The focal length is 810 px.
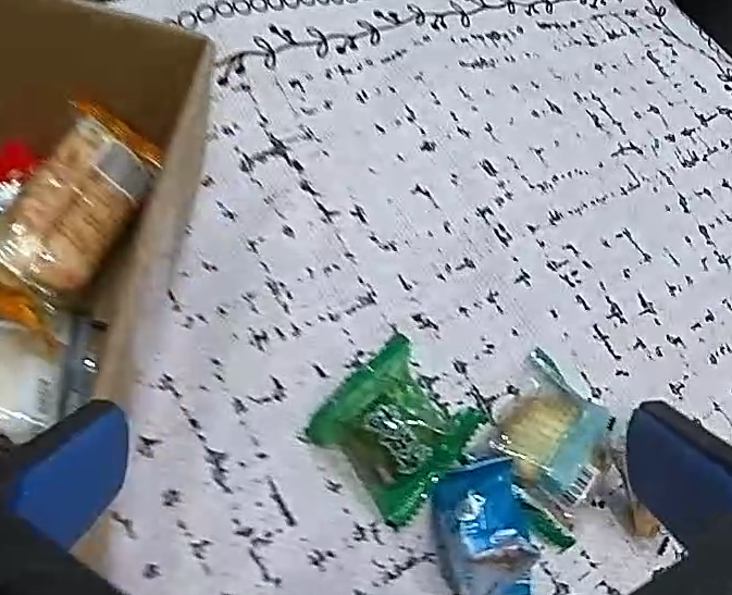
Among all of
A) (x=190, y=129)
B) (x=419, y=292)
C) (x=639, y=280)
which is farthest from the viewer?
(x=639, y=280)

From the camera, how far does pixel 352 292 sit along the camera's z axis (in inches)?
13.87

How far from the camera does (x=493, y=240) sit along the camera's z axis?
39.1 centimetres

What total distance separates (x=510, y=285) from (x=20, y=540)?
32.2 centimetres

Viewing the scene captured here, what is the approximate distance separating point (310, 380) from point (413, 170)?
0.132 meters

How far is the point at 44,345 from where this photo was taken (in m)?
0.260

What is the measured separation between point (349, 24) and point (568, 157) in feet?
0.476

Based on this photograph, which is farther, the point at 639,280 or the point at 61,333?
the point at 639,280

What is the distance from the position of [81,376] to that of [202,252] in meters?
0.089

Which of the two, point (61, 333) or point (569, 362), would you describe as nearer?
point (61, 333)

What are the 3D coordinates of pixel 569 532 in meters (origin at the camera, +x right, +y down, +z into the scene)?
(0.084, 0.100, 0.322)

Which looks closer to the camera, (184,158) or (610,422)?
(184,158)

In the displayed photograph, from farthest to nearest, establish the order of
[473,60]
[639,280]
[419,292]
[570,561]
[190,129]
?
[473,60]
[639,280]
[419,292]
[570,561]
[190,129]

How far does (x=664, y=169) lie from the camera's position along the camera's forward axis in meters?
0.471

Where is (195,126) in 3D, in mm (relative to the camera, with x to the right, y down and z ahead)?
(-60, -59, 273)

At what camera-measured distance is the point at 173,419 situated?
0.974 feet

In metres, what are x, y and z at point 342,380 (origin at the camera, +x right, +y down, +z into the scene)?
(-0.010, 0.034, 0.331)

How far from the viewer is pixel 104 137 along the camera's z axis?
0.291m

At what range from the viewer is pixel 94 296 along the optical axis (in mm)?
293

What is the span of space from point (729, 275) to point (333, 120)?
0.799 ft

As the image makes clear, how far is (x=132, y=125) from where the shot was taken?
1.007 feet

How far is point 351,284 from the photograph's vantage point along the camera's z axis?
1.159 ft

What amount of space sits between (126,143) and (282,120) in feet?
0.356
